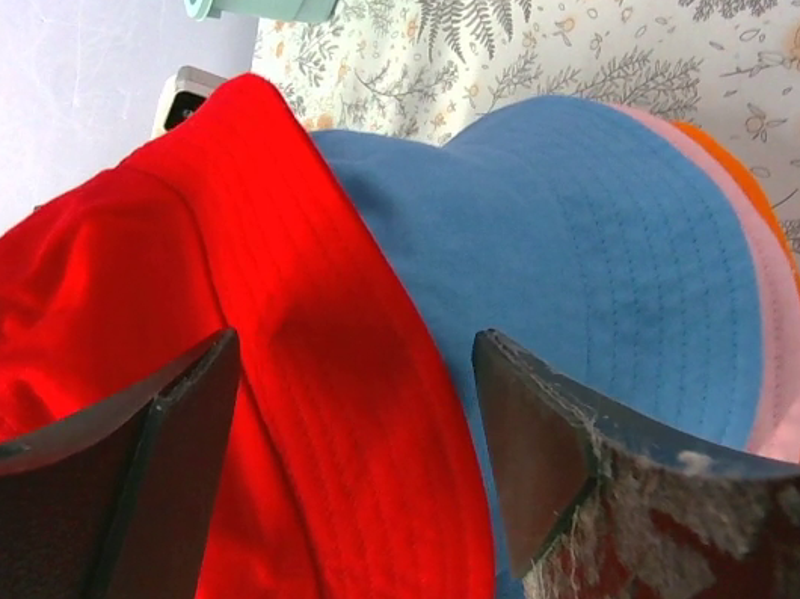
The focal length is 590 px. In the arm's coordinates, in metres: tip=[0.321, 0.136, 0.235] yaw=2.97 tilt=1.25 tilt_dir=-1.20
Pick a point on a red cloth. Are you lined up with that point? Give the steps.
Red cloth: pixel (352, 509)
Where the gripper would land if lowered vertically: (357, 332)
Error right in the image: about 0.000 m
Error up in the image: about -0.044 m
Image right, in the arm's axes = (cos(yaw), sin(yaw)) = (cos(2.97), sin(2.97)) = (-0.985, 0.171)
Image up, in the arm's axes = (-sin(yaw), cos(yaw)) = (-0.171, -0.985)
Move = error right * image right + error up * image up = 0.000 * (-0.985, 0.171) + (-0.044) * (-0.171, -0.985) = (0.008, 0.043) m
Goal = tip + move = (0.321, 0.136) + (0.008, 0.043) = (0.329, 0.179) m
Length of the move = sqrt(0.008^2 + 0.043^2) = 0.044 m
Lined up (within 0.02 m)? 0.044 >= 0.02, so no
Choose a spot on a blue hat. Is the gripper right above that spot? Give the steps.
Blue hat: pixel (557, 228)
Where the gripper would land if lowered vertically: (357, 332)
Error right in the image: about 0.002 m
Error up in the image: about 0.031 m
Image right, in the arm's axes = (cos(yaw), sin(yaw)) = (cos(2.97), sin(2.97)) = (-0.985, 0.171)
Image up, in the arm's axes = (-sin(yaw), cos(yaw)) = (-0.171, -0.985)
Move = error right * image right + error up * image up = 0.002 * (-0.985, 0.171) + 0.031 * (-0.171, -0.985) = (-0.007, -0.030) m
Goal = tip + move = (0.321, 0.136) + (-0.007, -0.030) = (0.314, 0.106) m
Length of the move = sqrt((-0.007)^2 + (-0.030)^2) = 0.031 m
Lined up (within 0.02 m)? 0.031 >= 0.02, so no
